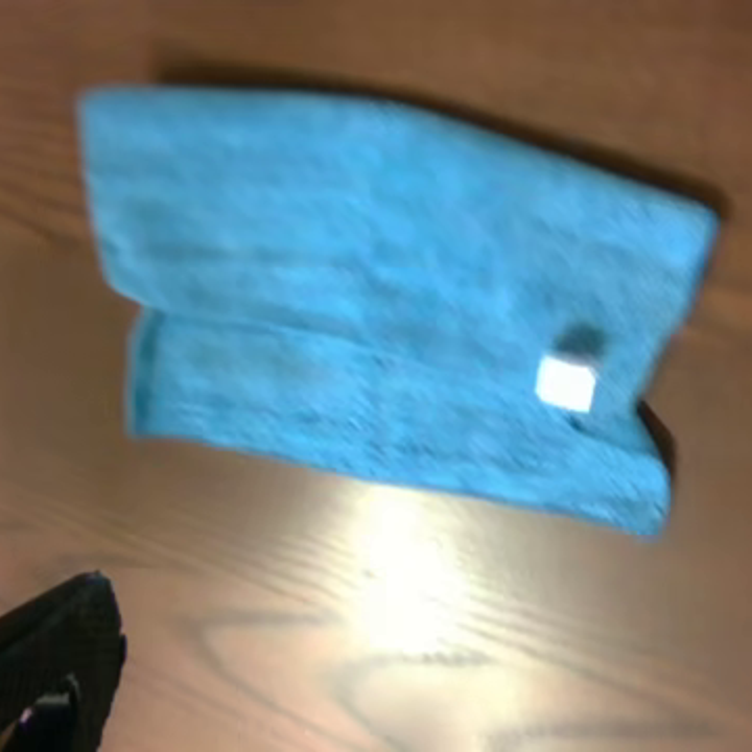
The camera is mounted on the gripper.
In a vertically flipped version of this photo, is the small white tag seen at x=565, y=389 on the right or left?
right

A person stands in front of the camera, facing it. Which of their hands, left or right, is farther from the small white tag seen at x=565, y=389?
right

